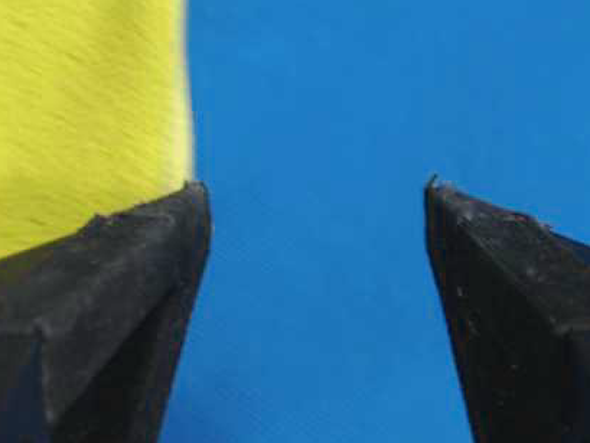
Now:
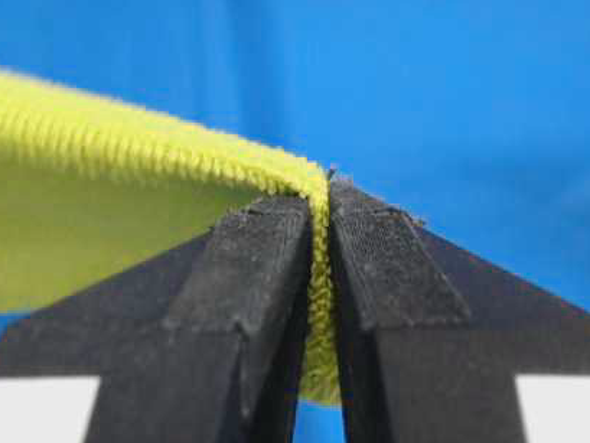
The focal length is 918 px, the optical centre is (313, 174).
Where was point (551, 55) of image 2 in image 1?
out of view
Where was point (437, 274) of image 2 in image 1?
on the gripper
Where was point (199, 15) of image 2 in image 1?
out of view
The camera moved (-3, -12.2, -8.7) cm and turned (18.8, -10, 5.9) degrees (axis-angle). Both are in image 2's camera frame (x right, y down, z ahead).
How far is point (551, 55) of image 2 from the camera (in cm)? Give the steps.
In image 1: out of view, so can't triangulate
Depth by eye ≈ 42.1 cm
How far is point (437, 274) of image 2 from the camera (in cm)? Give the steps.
In image 1: it moves with the camera, so can't triangulate
Depth by eye ≈ 9.7 cm
